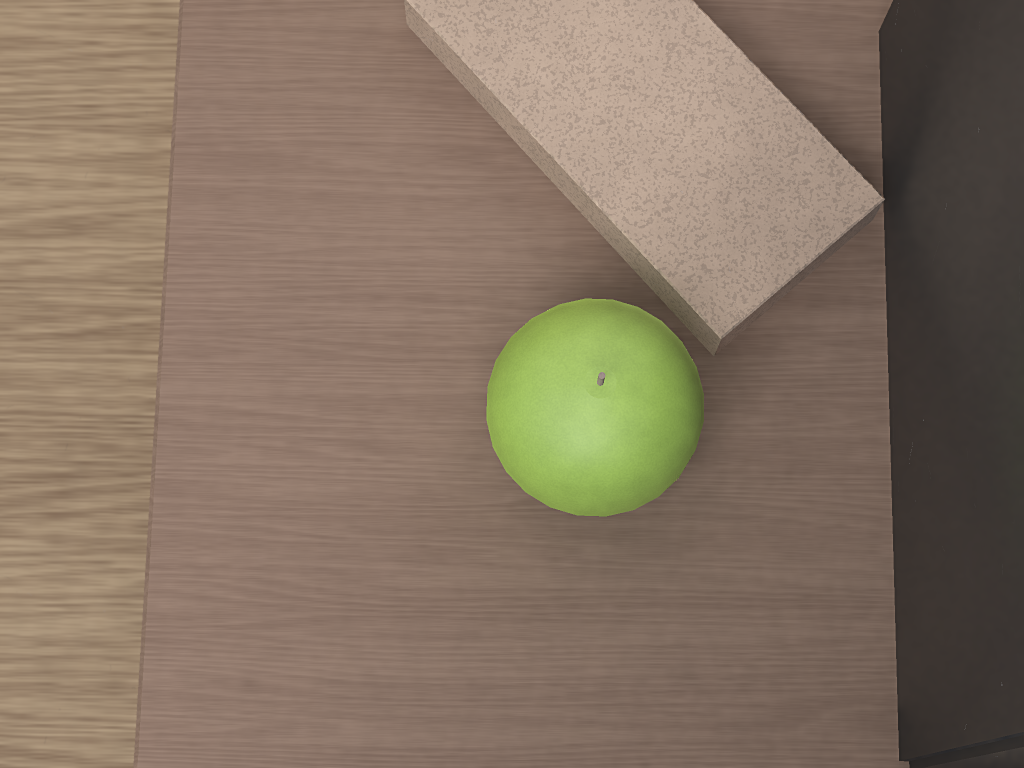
How far is the surface at column 260, row 513 from where the picture was taken (centimetres)? Round it. Format: JSON
=> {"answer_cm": 74}
Find the depth of the surface at column 243, row 62. [centimetres] Round it. Format: JSON
=> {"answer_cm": 79}
Find the distance between the surface at column 626, row 729 and the camera. [centimetres] Round it. Format: JSON
=> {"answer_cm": 72}
How far is the surface at column 535, row 345 from where the picture was taken (centimetres)? Round it. Format: JSON
=> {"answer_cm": 69}
depth of the surface at column 916, row 597
[centimetres] Round it. Format: JSON
=> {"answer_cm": 70}
Could you check if the surface at column 608, row 212 is closer to the camera than 51 centimeters? Format: JSON
=> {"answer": false}
Is it more than 100 centimeters from the camera to the surface at column 926, row 230? Format: JSON
=> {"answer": false}
